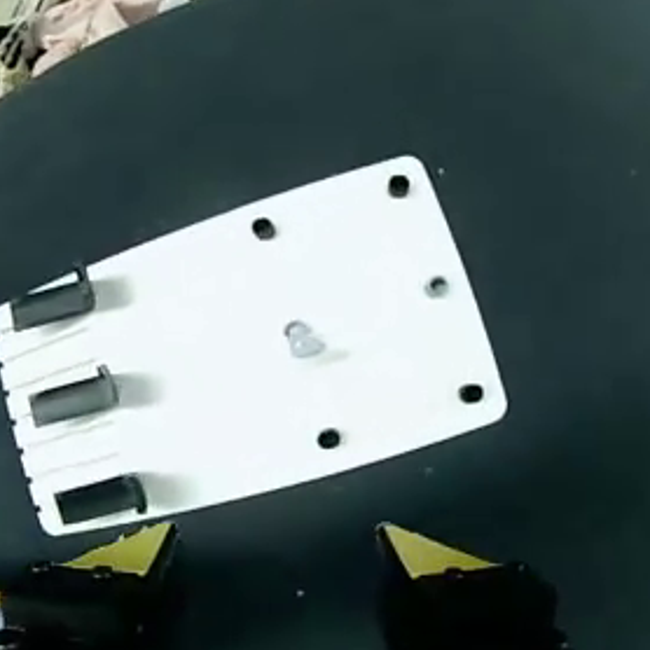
Q: In the real world, how wide is the white perforated plate @ 230,400?
[A] 3.4 cm
[B] 15.9 cm
[C] 7.3 cm
A: B
Q: Need depth of the white perforated plate @ 230,400 from the camera.
[A] 27.4 cm
[B] 40.4 cm
A: A
